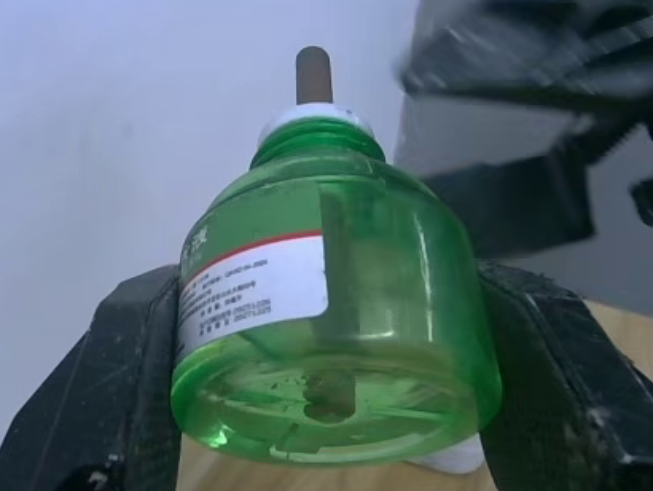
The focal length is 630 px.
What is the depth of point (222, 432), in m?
0.08
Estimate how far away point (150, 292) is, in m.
0.08
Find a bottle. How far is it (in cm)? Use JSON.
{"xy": [336, 348], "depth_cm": 6.6}
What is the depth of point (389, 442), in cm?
8.7
